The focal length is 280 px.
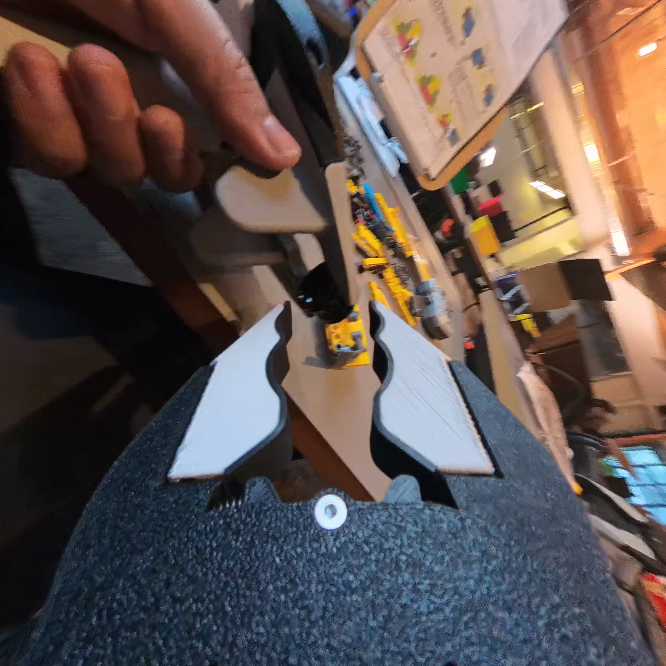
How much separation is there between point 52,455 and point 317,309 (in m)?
0.19

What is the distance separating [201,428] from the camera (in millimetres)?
71

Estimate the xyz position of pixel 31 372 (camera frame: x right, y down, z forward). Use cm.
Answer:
(-18.8, 2.4, 17.4)

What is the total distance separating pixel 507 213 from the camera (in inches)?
128.89

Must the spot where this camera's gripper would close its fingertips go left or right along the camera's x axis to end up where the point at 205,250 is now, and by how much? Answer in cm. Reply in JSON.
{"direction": "left", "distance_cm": 6.3}

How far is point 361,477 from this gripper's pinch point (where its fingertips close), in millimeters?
135

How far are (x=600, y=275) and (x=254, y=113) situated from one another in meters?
2.08

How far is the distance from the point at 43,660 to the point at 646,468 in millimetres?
7476

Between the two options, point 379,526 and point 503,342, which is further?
point 503,342

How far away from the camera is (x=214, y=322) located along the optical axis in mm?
167

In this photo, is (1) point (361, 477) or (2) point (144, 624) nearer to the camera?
(2) point (144, 624)

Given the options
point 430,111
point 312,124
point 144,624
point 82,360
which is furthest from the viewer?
point 430,111

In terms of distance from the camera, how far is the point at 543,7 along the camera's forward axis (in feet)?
1.85

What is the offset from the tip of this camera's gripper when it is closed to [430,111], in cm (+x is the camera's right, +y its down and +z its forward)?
(19.7, -43.1, 40.7)

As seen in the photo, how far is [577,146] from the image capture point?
4.89 metres

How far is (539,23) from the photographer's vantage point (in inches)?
22.83

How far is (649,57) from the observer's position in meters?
3.73

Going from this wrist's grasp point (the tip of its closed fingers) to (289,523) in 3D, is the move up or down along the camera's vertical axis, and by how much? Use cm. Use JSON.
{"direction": "down", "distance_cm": 4.8}

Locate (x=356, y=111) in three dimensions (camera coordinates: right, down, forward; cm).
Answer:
(4.9, -46.5, 58.8)

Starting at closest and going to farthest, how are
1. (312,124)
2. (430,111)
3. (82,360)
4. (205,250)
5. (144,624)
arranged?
(144,624) → (312,124) → (205,250) → (82,360) → (430,111)

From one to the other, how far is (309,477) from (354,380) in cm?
9.4

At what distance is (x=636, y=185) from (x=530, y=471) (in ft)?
24.94

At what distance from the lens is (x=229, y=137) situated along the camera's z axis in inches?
4.15

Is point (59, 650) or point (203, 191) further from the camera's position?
point (203, 191)

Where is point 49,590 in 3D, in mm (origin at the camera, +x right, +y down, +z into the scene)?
(-177, 161, 174)

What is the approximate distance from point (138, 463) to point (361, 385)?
203 mm

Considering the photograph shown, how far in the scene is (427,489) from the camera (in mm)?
65
